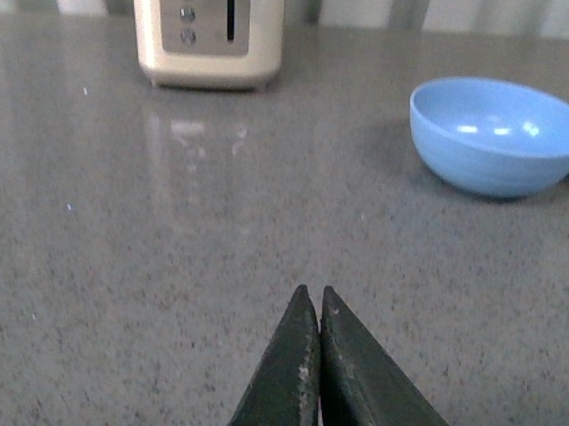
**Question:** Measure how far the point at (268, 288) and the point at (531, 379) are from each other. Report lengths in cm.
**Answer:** 14.4

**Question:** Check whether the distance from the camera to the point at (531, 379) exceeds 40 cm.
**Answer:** No

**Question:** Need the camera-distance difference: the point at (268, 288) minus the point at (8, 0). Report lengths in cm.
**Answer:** -44.7

